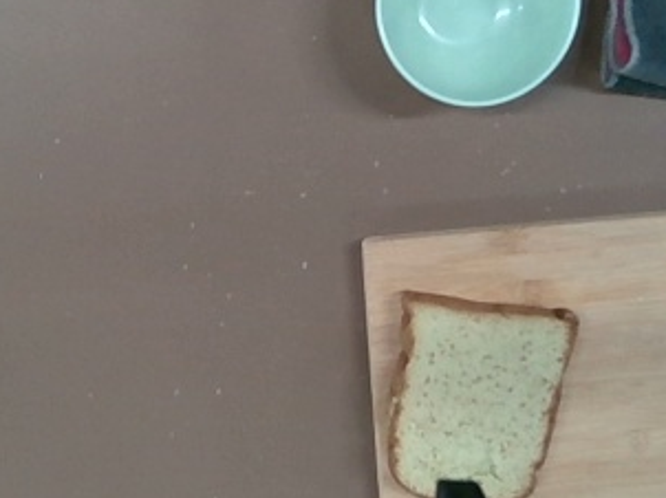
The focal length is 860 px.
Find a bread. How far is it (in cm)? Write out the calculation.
Position in the image: (479, 373)
Endpoints: (393, 391), (556, 409)
Apparent size = sqrt((556 - 393)^2 + (409 - 391)^2) = 164 px
Actual size: about 10.8 cm
Depth = focal length * actual size / apparent size = 860 * 10.8 / 164 = 56.6 cm
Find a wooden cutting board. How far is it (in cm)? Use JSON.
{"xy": [627, 481], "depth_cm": 58.7}
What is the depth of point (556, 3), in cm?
51.1
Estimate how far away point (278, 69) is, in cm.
56.3
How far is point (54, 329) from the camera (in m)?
0.59
